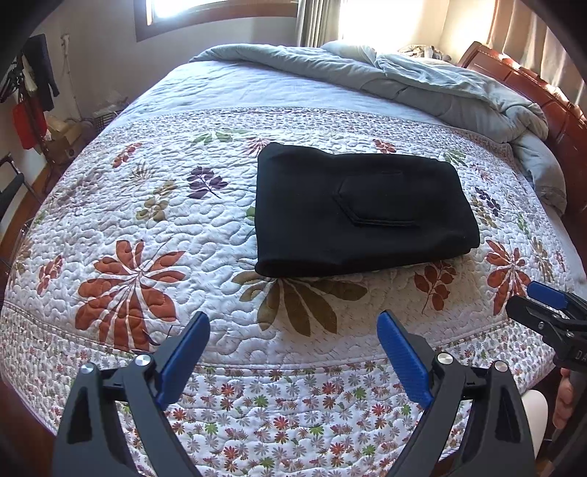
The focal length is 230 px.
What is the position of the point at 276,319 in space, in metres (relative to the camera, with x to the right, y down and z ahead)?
(-0.018, 0.072, 0.226)

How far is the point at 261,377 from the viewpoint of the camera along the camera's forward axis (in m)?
0.197

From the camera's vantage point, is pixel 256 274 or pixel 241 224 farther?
pixel 241 224

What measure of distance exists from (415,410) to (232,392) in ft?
0.654

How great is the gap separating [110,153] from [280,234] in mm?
536

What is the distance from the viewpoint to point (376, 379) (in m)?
0.199

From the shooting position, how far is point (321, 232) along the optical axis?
24.2cm

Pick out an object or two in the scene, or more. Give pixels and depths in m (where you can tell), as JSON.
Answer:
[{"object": "black pants", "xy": [360, 209], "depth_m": 0.265}, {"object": "rumpled grey duvet", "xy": [421, 84], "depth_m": 0.581}, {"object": "wooden headboard", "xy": [531, 80]}]

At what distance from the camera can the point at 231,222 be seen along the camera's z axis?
0.958 ft

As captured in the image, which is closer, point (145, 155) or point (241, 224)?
point (241, 224)

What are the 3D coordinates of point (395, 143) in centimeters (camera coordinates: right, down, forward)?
(25.3, -26.3, 47.0)

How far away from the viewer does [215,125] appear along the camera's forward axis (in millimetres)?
469

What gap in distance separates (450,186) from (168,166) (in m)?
0.482

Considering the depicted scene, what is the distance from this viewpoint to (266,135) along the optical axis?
17.47 inches

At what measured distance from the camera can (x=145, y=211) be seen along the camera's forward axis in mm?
287

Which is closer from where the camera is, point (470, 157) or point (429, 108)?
point (470, 157)

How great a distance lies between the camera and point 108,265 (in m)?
0.230

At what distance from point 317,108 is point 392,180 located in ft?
1.410
